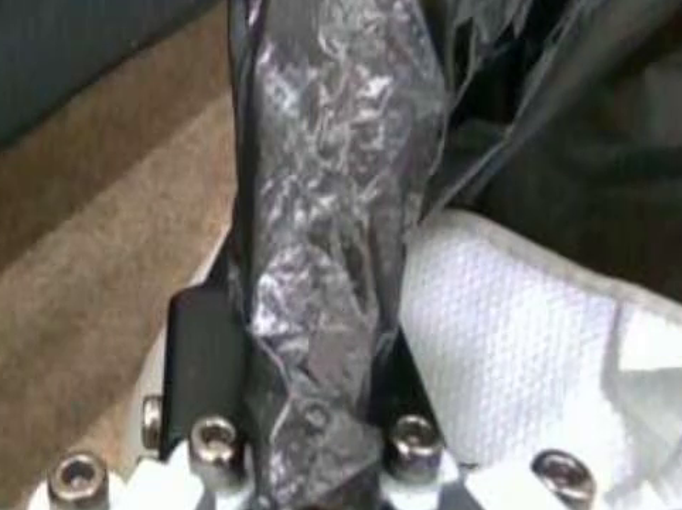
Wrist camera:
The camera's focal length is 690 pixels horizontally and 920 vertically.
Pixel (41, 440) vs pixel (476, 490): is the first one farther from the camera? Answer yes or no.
yes
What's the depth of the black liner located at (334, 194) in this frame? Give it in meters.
about 0.102m
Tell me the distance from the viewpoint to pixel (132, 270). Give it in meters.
about 0.477m
